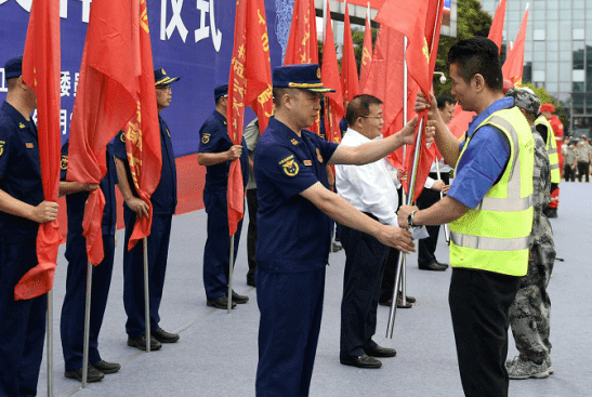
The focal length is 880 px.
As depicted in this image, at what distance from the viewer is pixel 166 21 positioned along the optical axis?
12387 millimetres

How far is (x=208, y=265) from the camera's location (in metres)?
7.75

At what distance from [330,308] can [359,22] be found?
853 inches

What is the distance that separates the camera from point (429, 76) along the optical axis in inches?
178

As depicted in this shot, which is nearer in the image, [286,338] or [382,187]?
[286,338]

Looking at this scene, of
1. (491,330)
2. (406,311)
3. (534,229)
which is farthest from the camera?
(406,311)

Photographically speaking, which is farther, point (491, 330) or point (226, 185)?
point (226, 185)

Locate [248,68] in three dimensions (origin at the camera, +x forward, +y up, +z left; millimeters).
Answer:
(7738, 1159, 426)

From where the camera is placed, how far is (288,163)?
3.87 metres

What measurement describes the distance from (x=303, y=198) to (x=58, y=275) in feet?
16.8

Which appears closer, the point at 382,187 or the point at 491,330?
the point at 491,330

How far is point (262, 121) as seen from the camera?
26.3 feet

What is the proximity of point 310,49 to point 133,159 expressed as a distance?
4970 millimetres

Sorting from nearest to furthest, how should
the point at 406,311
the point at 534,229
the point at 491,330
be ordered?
the point at 491,330
the point at 534,229
the point at 406,311

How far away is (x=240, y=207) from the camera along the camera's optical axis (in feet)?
25.0

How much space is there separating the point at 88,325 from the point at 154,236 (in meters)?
1.35

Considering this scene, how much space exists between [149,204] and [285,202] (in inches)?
84.9

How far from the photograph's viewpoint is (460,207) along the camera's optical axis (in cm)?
378

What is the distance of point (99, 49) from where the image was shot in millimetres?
5105

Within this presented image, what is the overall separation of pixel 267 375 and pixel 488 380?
943 millimetres

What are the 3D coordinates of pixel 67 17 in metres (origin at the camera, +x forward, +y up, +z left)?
(9.67, 2.04, 2.58)

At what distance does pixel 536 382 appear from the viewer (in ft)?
18.6

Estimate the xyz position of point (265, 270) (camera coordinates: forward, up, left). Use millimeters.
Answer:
(3957, -321, 137)
